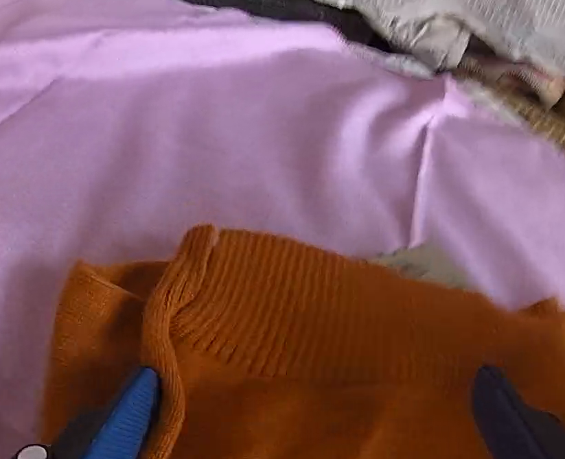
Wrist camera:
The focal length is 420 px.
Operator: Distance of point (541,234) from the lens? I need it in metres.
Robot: Roughly 0.250 m.
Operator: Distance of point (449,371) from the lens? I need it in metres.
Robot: Roughly 0.132 m.
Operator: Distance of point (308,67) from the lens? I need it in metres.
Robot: Roughly 0.304 m.
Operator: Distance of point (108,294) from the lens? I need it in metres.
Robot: Roughly 0.119 m.
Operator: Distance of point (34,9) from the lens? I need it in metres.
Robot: Roughly 0.262 m.
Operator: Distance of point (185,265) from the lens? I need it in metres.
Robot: Roughly 0.132 m.
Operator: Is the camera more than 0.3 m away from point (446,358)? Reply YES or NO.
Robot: NO
